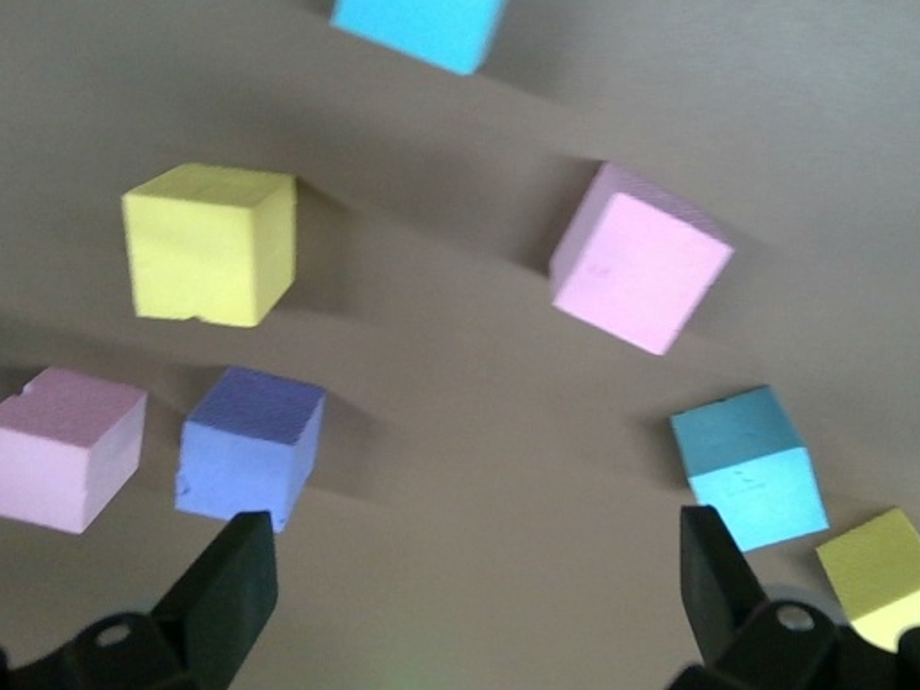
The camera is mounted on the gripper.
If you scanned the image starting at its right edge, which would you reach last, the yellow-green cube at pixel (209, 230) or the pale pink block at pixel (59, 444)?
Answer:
the pale pink block
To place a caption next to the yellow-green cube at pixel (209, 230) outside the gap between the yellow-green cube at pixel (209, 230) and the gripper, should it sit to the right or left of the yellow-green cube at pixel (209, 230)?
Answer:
left
